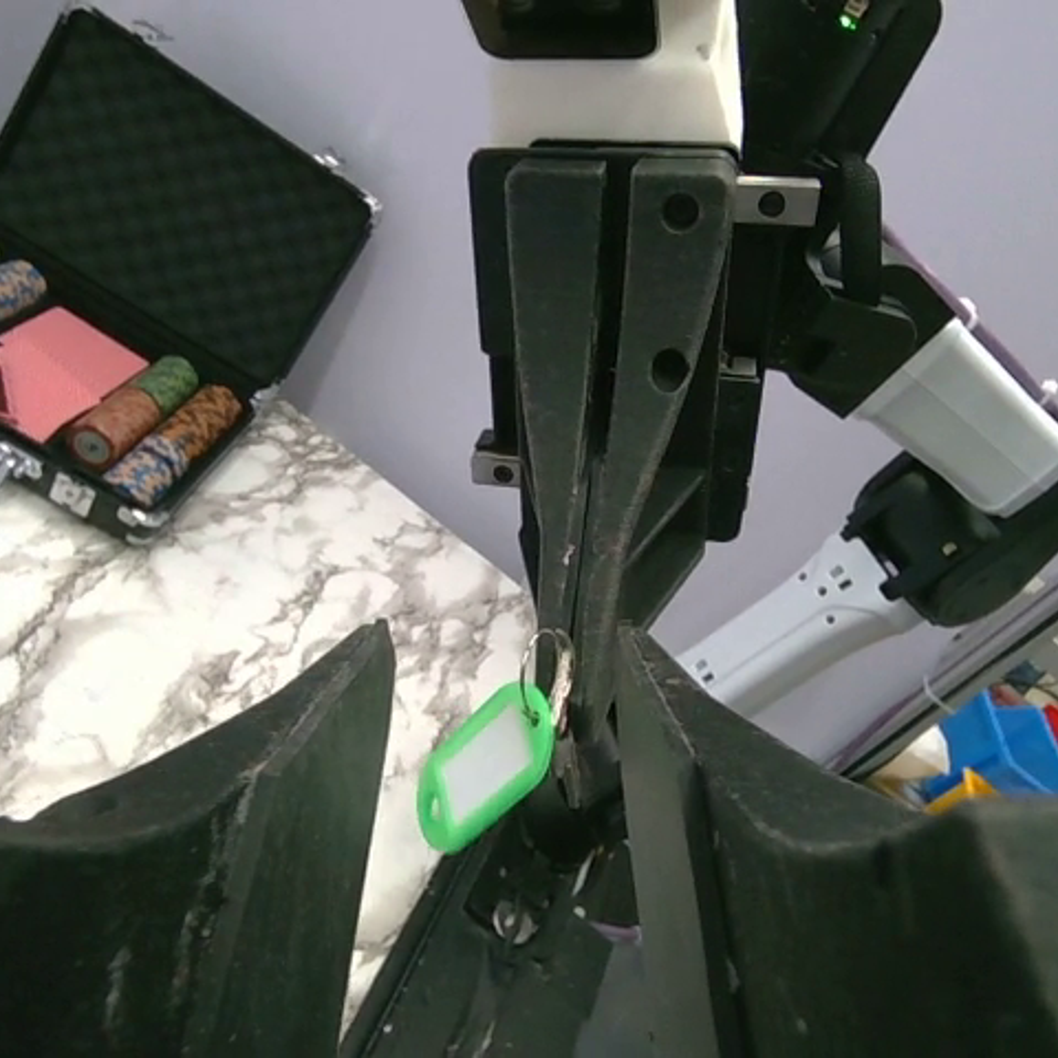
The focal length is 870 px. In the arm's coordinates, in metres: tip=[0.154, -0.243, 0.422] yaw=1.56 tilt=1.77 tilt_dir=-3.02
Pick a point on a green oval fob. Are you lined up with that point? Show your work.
Green oval fob: pixel (492, 763)
Going straight down, the gripper lands: below the picture
Error right in the picture ≈ 0.015 m
Error up in the picture ≈ 0.002 m
Picture right, in the arm's axes = (cos(yaw), sin(yaw)) = (cos(1.56), sin(1.56)) = (0.011, 1.000)
Picture up, in the arm's axes = (-sin(yaw), cos(yaw)) = (-1.000, 0.011)
Move = error right × picture right + error up × picture up = 0.015 × (0.011, 1.000) + 0.002 × (-1.000, 0.011) = (-0.002, 0.015) m
Goal = tip + move = (0.154, -0.243) + (-0.002, 0.015) = (0.152, -0.228) m
Length of the move = √((-0.002)² + 0.015²) = 0.015 m
Lined up (within 0.02 m)? 0.015 < 0.02, so yes
